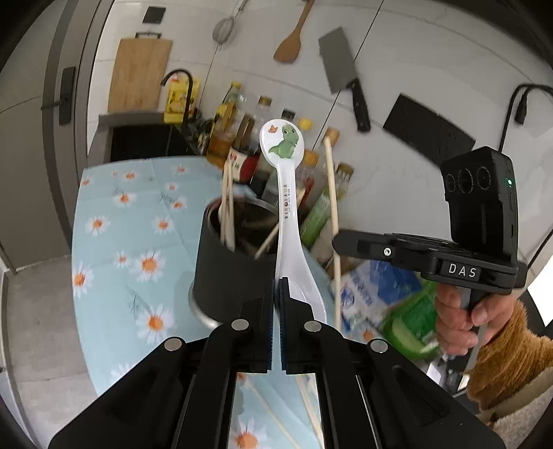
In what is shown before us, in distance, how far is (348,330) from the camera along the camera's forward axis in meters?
0.355

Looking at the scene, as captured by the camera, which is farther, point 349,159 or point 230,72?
point 230,72

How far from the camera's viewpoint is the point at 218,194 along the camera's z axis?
1.751 feet

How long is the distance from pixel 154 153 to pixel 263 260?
3.267 feet

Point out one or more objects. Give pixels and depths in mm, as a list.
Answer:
- black utensil cup (228,276): 209 mm
- blue daisy cloth (114,225): 334 mm
- blue-white package (373,290): 372 mm
- cleaver (342,76): 371 mm

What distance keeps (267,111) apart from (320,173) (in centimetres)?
24.6

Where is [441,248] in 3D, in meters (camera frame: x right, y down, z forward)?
(0.107, 0.011, 0.110)

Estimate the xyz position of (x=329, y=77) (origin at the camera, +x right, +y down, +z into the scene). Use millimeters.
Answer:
(122, -366, 402)

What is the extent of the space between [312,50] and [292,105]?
6.97 inches

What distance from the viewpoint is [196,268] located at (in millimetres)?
249

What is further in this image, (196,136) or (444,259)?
(196,136)

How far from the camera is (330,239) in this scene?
42.3 cm

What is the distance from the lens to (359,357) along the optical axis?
2.59 inches

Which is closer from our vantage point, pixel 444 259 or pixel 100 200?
pixel 444 259

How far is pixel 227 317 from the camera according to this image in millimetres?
266

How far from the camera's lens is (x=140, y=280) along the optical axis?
0.932ft

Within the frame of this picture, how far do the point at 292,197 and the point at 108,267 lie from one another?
332 millimetres

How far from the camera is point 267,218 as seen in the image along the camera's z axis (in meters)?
0.272
